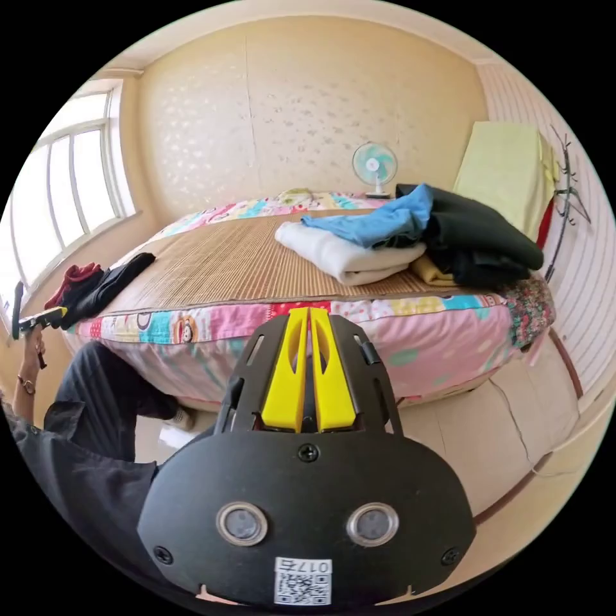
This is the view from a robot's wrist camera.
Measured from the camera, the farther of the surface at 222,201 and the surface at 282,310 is the surface at 222,201.
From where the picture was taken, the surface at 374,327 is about 339 mm away.
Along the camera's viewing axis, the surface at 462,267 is 321 mm out.
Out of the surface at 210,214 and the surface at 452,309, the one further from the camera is the surface at 210,214.
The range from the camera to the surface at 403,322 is 338 mm.
